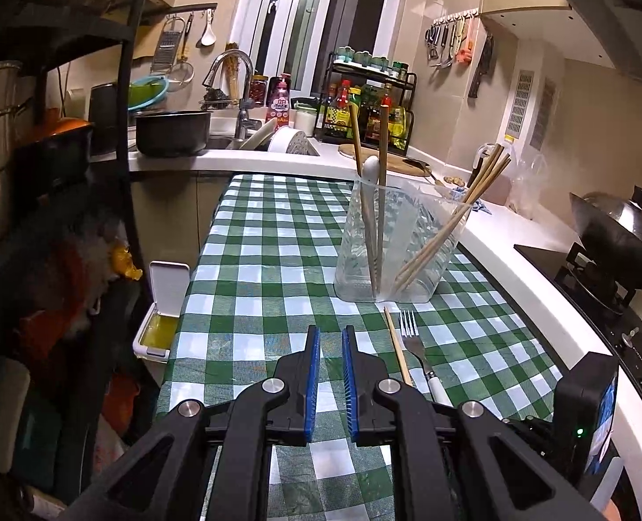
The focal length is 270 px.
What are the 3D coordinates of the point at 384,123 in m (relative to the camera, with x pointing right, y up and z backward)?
(0.056, 0.123, -0.218)

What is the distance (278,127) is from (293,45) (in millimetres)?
466

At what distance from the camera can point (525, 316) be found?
0.34 m

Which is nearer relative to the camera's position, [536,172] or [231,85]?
[536,172]

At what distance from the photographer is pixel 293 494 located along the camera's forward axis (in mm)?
141

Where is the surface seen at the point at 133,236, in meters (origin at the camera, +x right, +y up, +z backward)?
(-0.572, 0.075, -0.686)

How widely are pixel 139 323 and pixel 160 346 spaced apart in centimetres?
10.0

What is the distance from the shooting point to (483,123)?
787 mm

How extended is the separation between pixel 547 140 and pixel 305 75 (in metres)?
1.11

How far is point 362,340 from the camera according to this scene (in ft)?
0.93

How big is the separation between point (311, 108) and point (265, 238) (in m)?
0.92

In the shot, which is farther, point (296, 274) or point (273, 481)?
point (296, 274)

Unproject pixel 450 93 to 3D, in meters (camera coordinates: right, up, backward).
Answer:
(0.479, 0.633, -0.797)

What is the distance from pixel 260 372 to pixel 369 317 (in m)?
0.15

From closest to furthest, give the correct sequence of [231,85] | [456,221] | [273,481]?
[273,481] → [456,221] → [231,85]

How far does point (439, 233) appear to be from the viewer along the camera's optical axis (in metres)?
0.30

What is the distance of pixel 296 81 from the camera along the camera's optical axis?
111.2 cm

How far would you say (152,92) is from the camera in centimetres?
75.4

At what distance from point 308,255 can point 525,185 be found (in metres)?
0.80

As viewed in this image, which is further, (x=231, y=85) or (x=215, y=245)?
(x=231, y=85)

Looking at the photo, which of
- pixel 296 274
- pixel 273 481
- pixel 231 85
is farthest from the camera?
pixel 231 85

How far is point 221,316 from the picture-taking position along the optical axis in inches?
10.98

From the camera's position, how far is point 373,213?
0.901ft
